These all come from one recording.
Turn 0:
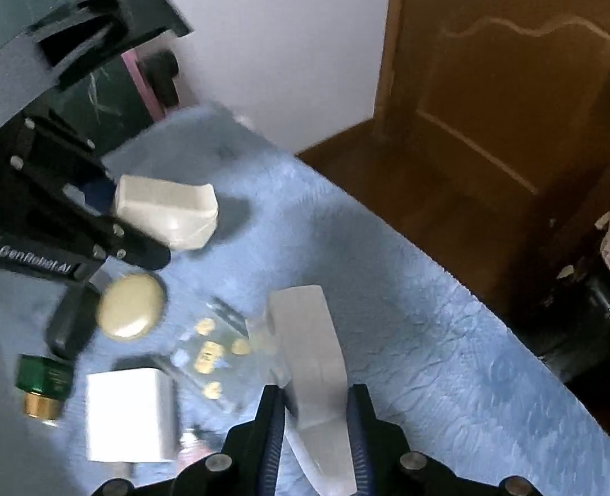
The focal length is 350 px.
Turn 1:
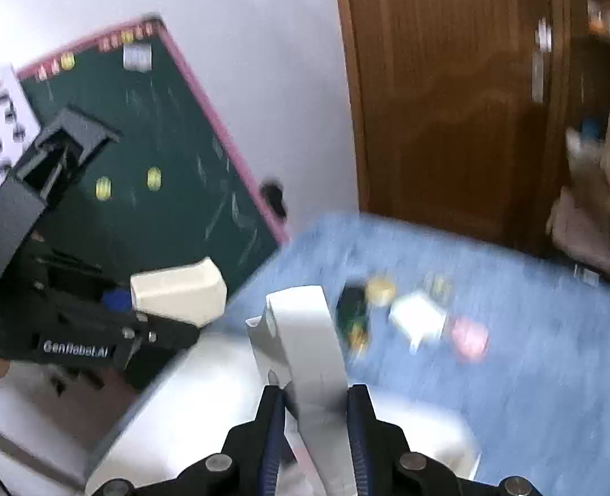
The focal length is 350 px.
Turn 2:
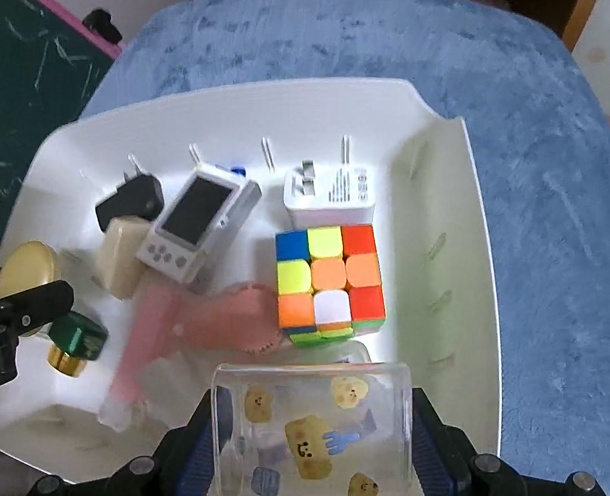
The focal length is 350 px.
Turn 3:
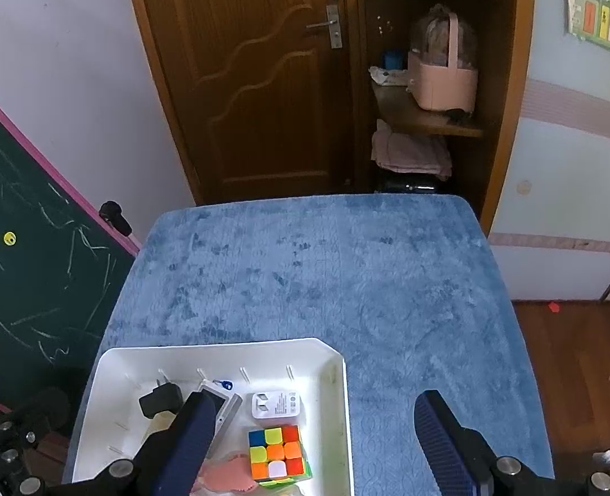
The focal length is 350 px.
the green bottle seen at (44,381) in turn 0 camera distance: 168 mm
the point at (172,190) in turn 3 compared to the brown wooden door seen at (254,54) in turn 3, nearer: the brown wooden door seen at (254,54) in turn 3
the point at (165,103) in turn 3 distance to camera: 1388 mm
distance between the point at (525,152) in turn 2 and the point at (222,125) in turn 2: 257 mm
